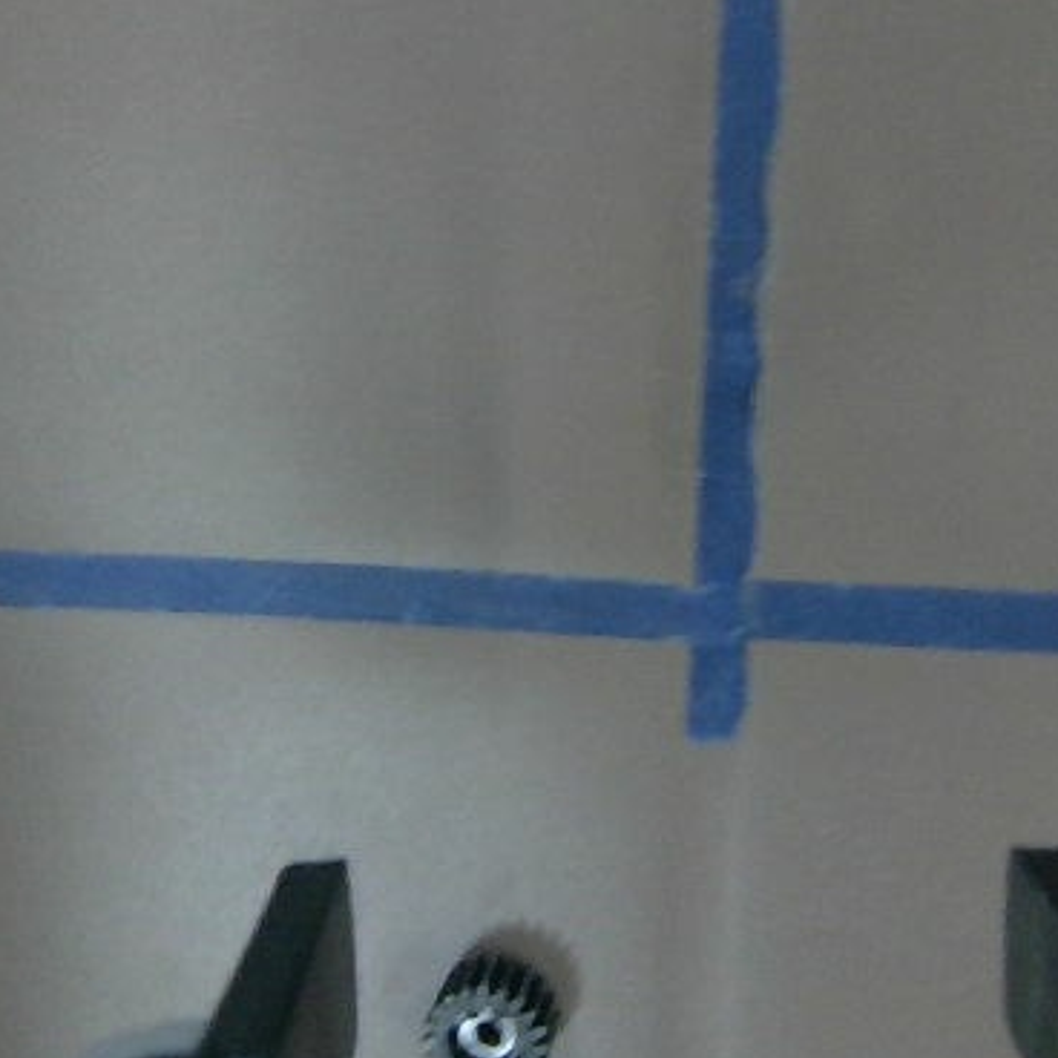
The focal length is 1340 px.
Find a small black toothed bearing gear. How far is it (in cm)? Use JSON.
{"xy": [490, 1033], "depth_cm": 23.4}
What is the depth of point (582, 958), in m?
0.232
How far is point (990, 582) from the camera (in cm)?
21.5
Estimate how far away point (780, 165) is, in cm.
21.0
